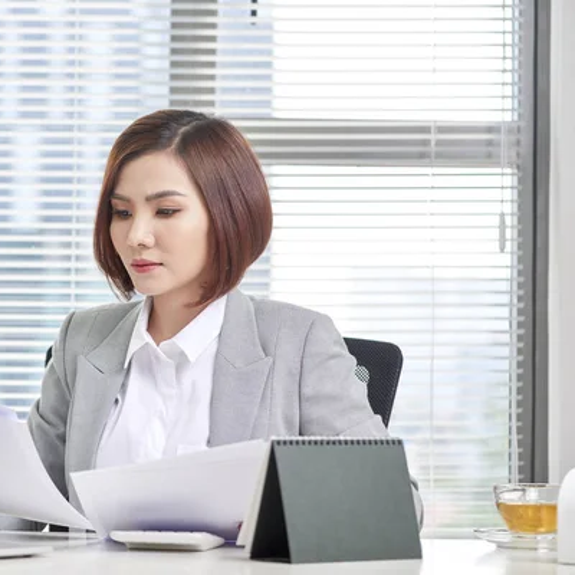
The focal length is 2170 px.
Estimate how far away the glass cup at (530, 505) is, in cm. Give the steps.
Opposite edges: (495, 504), (557, 504)
True span ≈ 7.2 cm
Apparent span = 557 − 495 = 62 px
Depth = focal length × true span / apparent span = 2170 × 7.2 / 62 = 252.0 cm
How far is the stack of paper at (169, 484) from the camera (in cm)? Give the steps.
Opposite edges: (70, 479), (269, 443)
True span ≈ 22.6 cm
Apparent span = √((269 − 70)² + (479 − 443)²) = 202 px
Depth = focal length × true span / apparent span = 2170 × 22.6 / 202 = 242.8 cm
